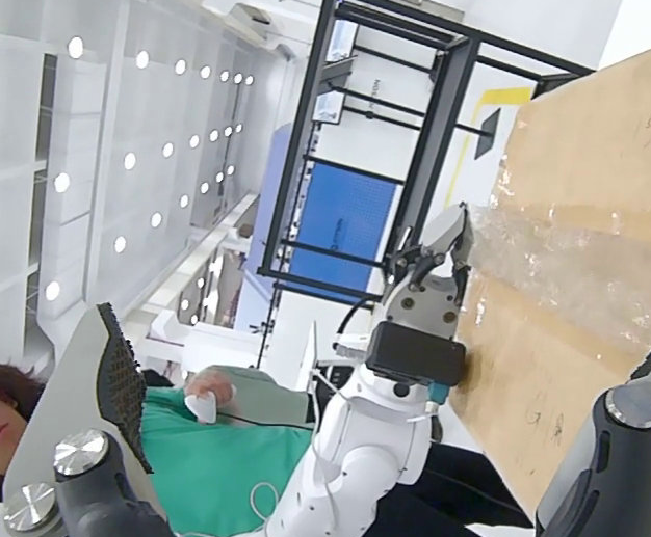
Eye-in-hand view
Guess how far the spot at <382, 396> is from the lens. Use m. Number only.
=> 0.444
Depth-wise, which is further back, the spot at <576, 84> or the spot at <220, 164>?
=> spot at <220, 164>
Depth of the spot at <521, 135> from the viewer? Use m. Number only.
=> 0.360
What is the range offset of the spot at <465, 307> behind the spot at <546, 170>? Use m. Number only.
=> 0.110
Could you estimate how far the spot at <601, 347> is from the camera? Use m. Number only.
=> 0.221
